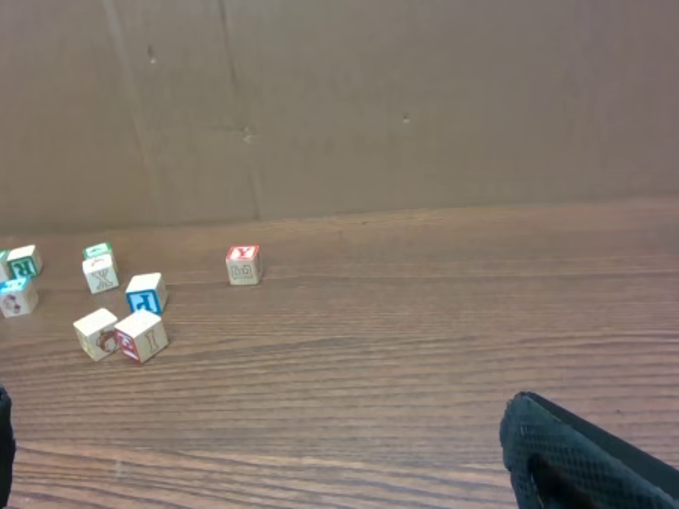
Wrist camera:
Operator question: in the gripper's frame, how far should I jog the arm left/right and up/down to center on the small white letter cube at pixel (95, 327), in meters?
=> Left 0.154 meters, down 0.178 meters
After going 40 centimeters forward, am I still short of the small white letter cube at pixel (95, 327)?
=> No
